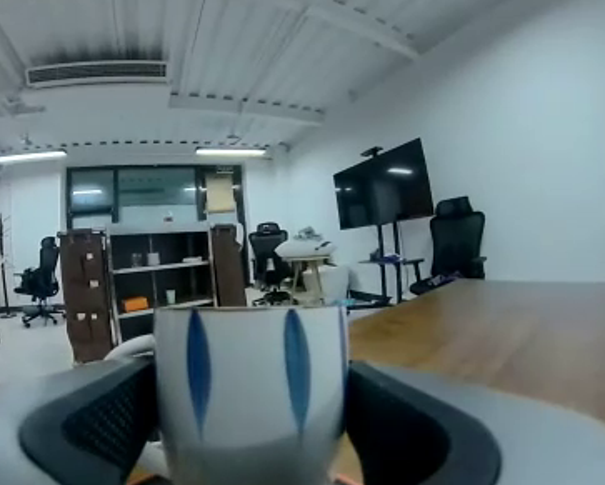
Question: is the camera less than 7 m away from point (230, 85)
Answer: yes

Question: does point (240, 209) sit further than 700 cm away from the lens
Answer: no

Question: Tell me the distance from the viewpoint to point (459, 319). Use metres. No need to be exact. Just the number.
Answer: 0.38

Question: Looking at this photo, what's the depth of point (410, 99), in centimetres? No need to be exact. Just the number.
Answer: 257

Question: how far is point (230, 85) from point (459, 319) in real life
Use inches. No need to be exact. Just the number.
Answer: 137

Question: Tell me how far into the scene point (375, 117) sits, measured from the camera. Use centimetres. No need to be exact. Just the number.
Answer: 301

